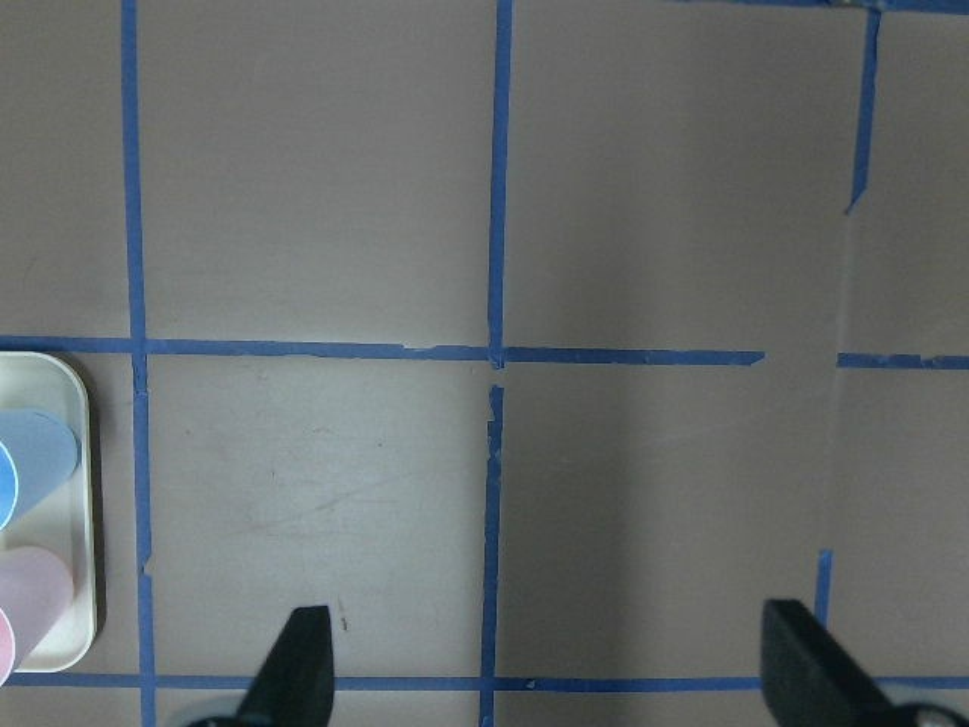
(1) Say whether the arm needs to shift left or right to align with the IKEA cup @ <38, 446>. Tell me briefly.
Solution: Left for the IKEA cup @ <38, 446>.
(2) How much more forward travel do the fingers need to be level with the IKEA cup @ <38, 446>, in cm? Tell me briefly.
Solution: 25.7cm forward.
